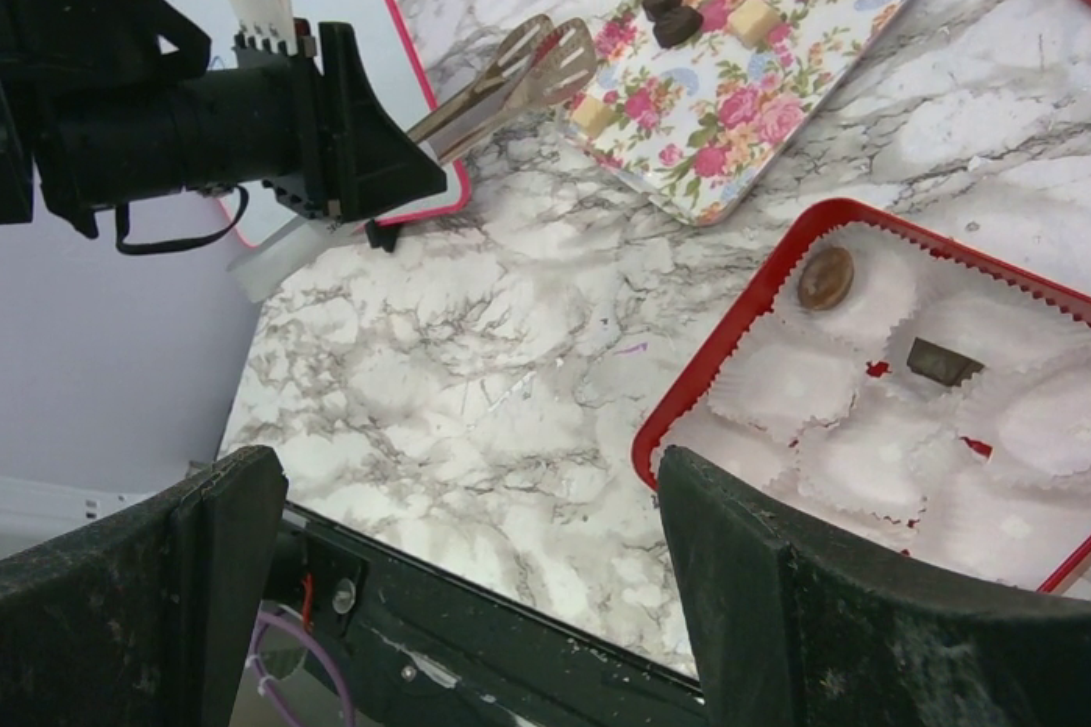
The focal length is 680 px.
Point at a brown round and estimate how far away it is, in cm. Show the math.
Location: (829, 270)
Endpoints: (825, 250), (825, 309)
Size in the image = 309 - 250 = 59 px
Physical size ≈ 3.3 cm
Depth = focal length · physical size / size in the image = 680 · 3.3 / 59 = 38.0 cm
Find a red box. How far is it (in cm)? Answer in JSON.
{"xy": [834, 212], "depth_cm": 35.5}
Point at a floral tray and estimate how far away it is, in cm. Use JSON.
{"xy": [714, 100], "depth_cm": 47.6}
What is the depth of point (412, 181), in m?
0.405
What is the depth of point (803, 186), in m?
0.420
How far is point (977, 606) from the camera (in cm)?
6.1
